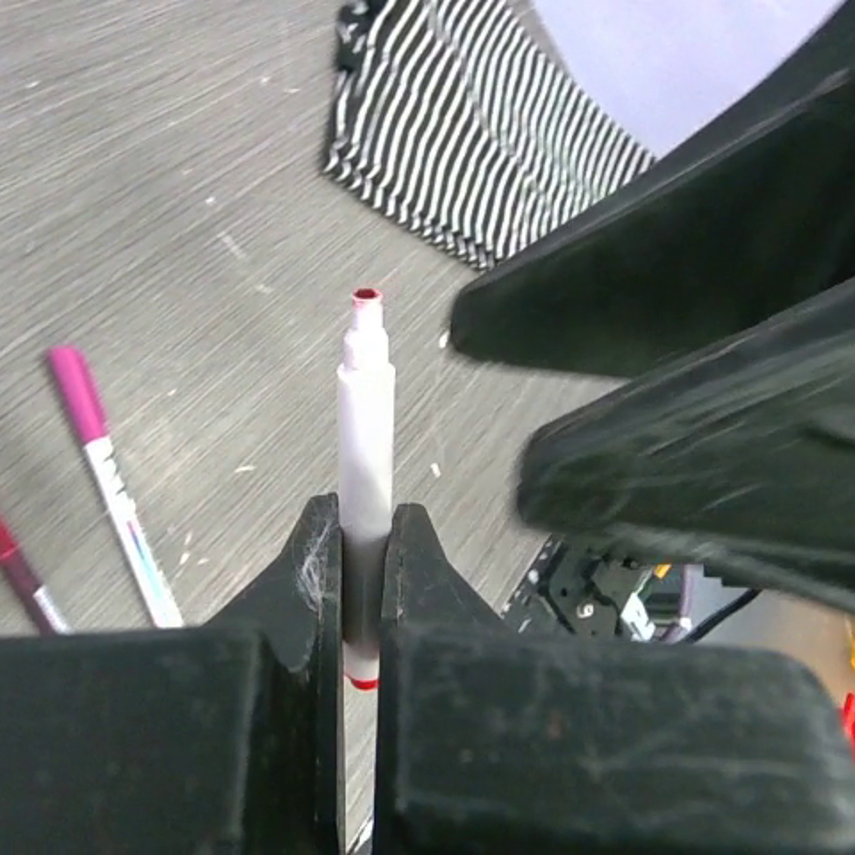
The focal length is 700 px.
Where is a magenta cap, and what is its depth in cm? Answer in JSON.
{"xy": [68, 364], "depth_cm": 28.9}
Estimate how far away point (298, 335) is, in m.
0.371
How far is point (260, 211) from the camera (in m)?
0.370
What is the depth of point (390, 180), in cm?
42.3
